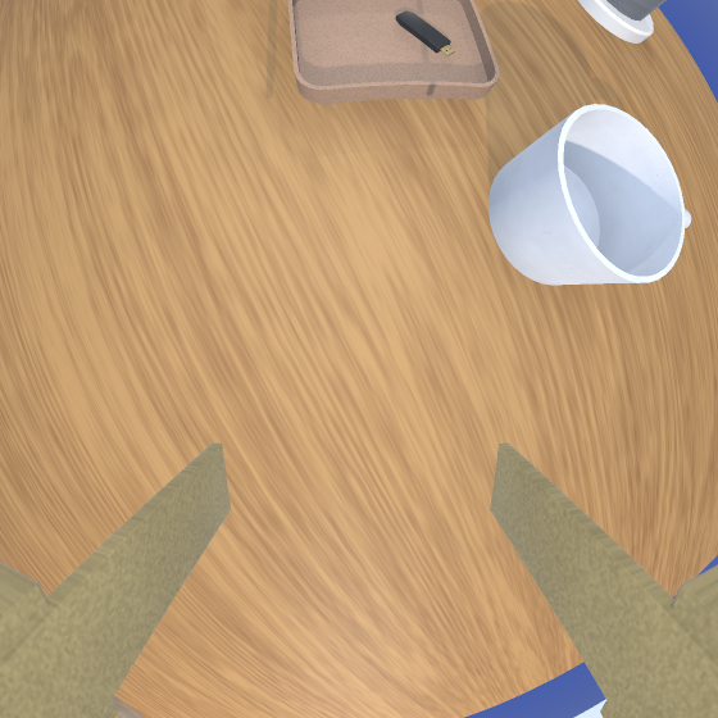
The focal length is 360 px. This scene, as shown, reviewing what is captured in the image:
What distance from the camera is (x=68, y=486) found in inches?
8.46

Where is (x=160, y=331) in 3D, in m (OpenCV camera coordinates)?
(-0.123, -0.017, 0.200)

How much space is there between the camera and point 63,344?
0.20m

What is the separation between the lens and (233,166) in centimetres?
18.6

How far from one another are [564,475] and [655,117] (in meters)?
0.32

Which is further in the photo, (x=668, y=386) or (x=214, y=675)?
(x=214, y=675)

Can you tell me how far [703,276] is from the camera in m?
0.21

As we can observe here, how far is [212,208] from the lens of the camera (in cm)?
18.9

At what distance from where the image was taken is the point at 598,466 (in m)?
0.23

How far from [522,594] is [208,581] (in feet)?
0.88

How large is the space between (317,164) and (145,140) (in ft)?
0.40

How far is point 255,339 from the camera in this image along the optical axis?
203 mm

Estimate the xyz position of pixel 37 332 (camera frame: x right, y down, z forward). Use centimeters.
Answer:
(-24.3, -2.0, 19.4)

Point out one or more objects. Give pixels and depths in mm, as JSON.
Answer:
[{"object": "mug", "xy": [605, 200], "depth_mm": 181}, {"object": "plug", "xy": [425, 32], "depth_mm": 165}, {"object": "tray", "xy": [387, 51], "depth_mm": 173}]

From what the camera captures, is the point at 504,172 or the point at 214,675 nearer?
the point at 504,172

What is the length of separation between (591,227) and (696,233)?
0.14m

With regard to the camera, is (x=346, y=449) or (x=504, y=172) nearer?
(x=504, y=172)

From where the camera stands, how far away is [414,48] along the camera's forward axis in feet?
0.57
